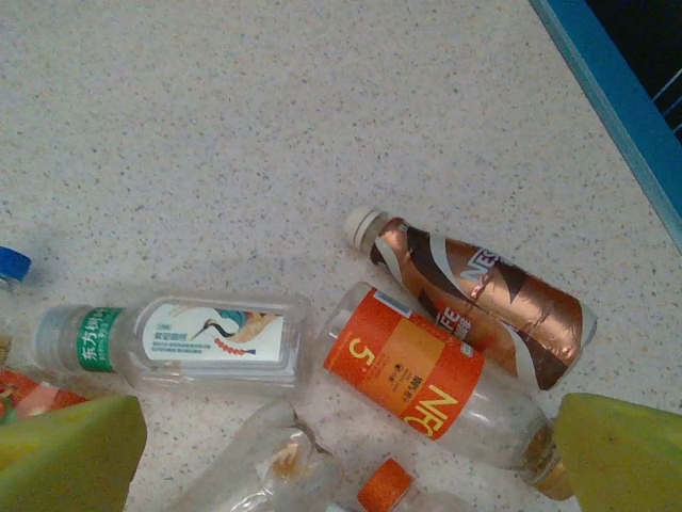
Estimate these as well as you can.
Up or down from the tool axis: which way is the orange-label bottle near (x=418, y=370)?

In the gripper frame, pointing straight at the orange-label bottle near (x=418, y=370) requires the gripper to move down.

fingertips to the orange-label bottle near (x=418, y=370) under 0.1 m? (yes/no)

no

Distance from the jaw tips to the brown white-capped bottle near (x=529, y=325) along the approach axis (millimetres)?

The brown white-capped bottle near (x=529, y=325): 122 mm.

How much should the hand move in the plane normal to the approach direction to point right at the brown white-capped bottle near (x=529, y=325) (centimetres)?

You'd move 10.1 cm to the right and 6.2 cm down.

